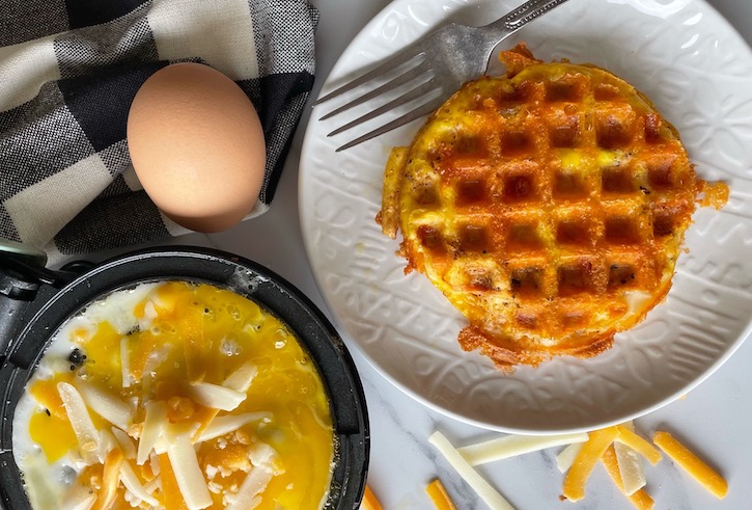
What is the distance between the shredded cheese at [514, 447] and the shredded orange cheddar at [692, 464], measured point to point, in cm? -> 6.6 cm
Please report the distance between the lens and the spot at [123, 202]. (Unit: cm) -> 41.9 cm
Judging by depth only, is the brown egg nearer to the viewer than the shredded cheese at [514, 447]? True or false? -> True
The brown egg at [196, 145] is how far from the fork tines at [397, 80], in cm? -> 7.9 cm
